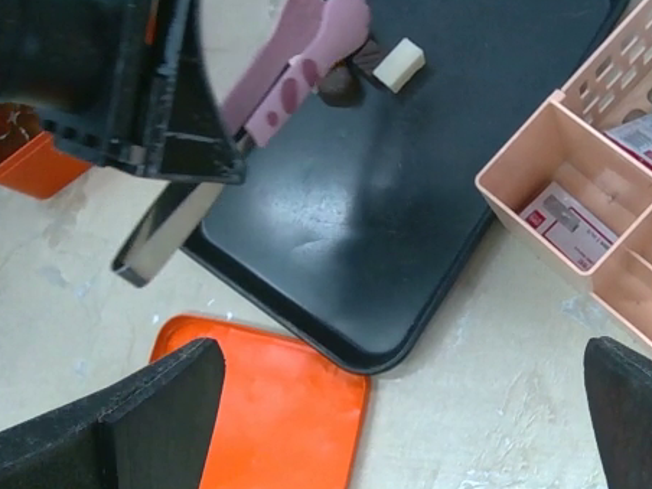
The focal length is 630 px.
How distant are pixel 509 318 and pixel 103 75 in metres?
0.274

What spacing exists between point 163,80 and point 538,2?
28.6cm

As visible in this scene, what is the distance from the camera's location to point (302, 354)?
461 mm

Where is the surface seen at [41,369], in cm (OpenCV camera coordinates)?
(-24.7, 11.1, 57.7)

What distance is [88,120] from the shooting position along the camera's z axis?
1.059ft

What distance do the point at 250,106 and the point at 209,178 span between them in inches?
2.24

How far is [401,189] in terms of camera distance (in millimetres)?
464

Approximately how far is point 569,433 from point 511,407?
1.55 inches

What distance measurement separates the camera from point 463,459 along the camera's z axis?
0.394m

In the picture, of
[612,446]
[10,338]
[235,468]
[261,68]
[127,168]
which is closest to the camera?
[612,446]

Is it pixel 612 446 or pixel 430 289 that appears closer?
pixel 612 446

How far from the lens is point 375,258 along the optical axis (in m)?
0.459

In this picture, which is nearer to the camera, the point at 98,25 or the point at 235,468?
the point at 98,25

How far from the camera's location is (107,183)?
59.8cm

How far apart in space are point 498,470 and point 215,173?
0.253 metres

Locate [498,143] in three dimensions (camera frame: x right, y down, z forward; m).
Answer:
(0.123, -0.072, 0.440)

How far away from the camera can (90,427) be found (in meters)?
0.094

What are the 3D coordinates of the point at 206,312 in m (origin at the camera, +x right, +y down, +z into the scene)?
(-0.093, 0.055, 0.514)

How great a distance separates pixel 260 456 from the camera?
0.456 meters

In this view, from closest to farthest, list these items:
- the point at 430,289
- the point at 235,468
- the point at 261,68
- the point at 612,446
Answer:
1. the point at 612,446
2. the point at 261,68
3. the point at 430,289
4. the point at 235,468

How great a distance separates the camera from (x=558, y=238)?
0.389 metres

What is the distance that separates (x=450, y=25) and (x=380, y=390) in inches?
11.04

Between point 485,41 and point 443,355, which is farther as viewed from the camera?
point 485,41
